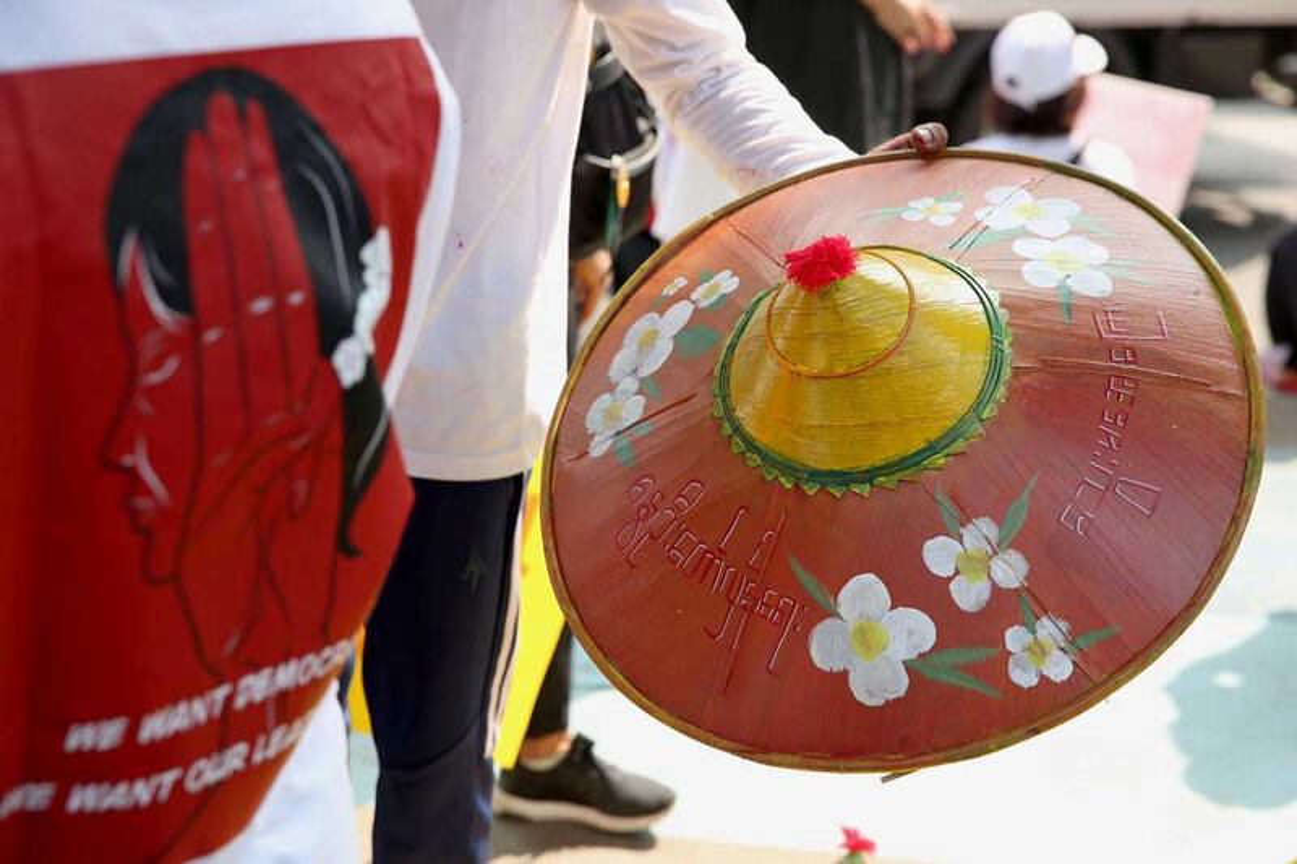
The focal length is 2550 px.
<question>What's the spatial distance between the sneaker seen at column 582, row 793 and the surface at column 232, row 145, in metres? Leave out the unit.</question>
<answer>1.75</answer>
<question>How far does the camera sit from the sneaker, in metres? Leave out the unit.</question>
<answer>3.41</answer>
<question>So how far away from us is the black pants seen at column 440, row 670 in this picture, in metres? Leave out the unit.</question>
<answer>2.67</answer>
<question>Could you estimate how far the surface at column 232, row 145 is from the camera, in metres? Leave out the unit.</question>
<answer>1.81</answer>
<question>How far away from the viewer does the surface at column 1078, row 394 sit, in metres? Leave out the unit.</question>
<answer>2.29</answer>
<question>What's the distance from my viewpoint to the surface at column 684, row 420, in metres? Leave out the unit.</question>
<answer>2.39</answer>
<question>Please report the distance between the lens and the surface at column 1007, row 451. Give it in metres. Leave out the unit.</question>
<answer>2.27</answer>
